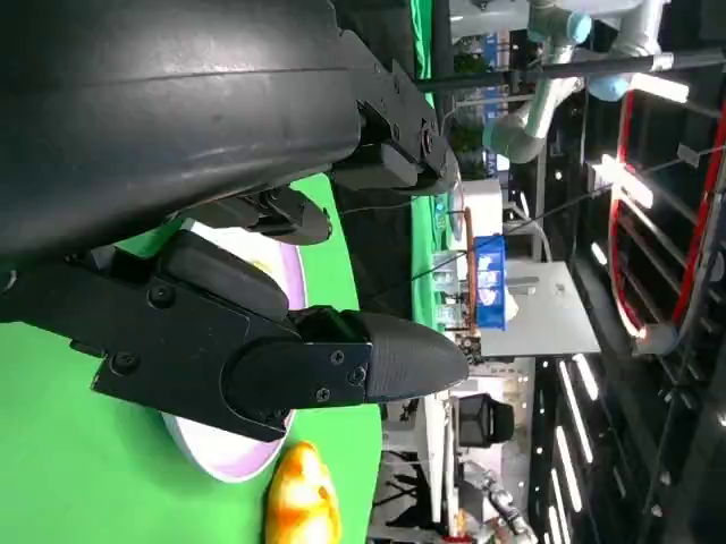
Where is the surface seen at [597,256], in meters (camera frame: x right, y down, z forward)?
(3.002, -0.225, 5.854)

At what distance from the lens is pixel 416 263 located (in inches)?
39.41

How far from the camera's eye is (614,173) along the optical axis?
5544 mm

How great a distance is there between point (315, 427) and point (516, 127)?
1346 mm

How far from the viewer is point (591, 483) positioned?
4801 mm

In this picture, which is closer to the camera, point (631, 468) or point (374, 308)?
point (374, 308)

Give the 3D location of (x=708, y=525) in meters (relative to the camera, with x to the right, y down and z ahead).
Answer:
(2.646, 1.974, 3.450)

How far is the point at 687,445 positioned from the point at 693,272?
1508mm

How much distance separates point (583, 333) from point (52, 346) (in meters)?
1.458

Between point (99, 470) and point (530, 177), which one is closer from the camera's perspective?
point (99, 470)

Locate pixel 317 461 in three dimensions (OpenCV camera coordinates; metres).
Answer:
(-0.046, 0.168, 0.395)

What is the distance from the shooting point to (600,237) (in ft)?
18.970

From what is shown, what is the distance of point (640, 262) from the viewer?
5373 mm

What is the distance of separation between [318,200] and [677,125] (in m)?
5.765

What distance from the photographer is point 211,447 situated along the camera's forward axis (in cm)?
28.4

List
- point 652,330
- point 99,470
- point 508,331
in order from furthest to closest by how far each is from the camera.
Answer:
1. point 652,330
2. point 508,331
3. point 99,470

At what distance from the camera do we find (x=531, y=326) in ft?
4.792

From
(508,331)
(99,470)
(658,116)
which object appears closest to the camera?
(99,470)

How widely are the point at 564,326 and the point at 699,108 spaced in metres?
4.204

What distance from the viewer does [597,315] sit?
17.796 ft

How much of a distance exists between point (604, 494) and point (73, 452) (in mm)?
5786

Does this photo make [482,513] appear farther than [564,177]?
No

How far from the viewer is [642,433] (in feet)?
13.421
